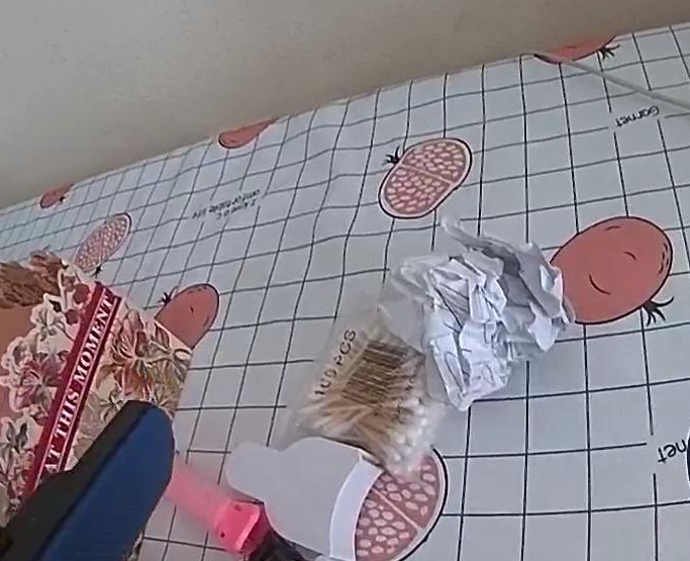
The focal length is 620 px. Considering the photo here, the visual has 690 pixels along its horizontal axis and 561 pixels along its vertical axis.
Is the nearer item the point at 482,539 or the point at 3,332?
the point at 482,539

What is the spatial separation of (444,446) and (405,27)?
36.1 centimetres

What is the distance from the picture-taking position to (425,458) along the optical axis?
0.294 metres

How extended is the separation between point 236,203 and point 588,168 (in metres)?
0.271

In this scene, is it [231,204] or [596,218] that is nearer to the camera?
[596,218]

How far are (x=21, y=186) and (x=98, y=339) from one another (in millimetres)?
592

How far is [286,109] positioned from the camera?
0.604m

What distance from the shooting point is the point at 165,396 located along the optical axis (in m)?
0.382

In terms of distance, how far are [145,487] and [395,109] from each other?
397mm

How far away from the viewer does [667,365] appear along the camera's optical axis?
0.849 feet

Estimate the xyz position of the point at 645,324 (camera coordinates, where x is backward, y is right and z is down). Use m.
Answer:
(-0.275, 0.144, 0.024)

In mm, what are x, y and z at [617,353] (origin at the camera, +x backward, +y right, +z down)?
(-275, 128, 37)

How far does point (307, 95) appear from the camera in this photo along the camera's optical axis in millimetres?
582

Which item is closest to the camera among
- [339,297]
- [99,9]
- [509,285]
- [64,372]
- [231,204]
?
[509,285]

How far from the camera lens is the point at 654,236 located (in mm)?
298

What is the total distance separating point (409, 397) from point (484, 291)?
0.066 meters

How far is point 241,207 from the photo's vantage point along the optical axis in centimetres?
47.8

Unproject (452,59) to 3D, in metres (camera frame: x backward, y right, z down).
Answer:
(-0.514, 0.091, -0.193)

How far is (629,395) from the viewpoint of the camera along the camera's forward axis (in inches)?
10.26

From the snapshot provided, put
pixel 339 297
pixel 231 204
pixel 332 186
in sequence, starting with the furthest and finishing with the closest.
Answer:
pixel 231 204 → pixel 332 186 → pixel 339 297

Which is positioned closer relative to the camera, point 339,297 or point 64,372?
point 64,372

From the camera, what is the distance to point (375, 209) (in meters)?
0.408

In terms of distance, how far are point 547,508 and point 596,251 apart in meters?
0.139
